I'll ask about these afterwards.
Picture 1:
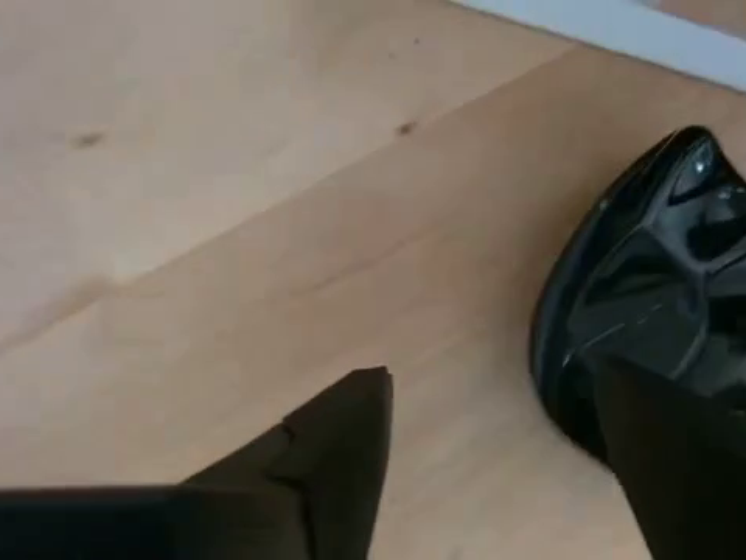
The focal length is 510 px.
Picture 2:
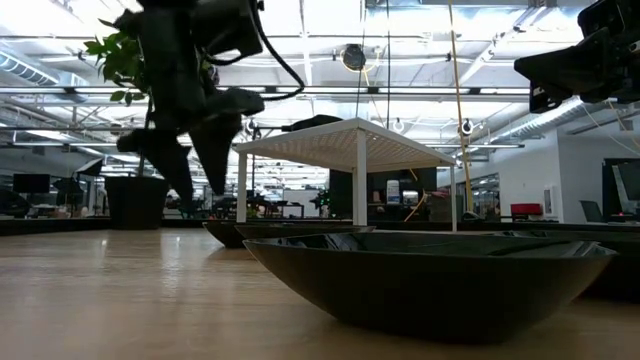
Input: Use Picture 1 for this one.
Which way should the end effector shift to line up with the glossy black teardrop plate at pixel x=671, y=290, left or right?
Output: right
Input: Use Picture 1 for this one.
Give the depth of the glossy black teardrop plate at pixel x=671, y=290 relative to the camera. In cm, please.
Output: 13.7
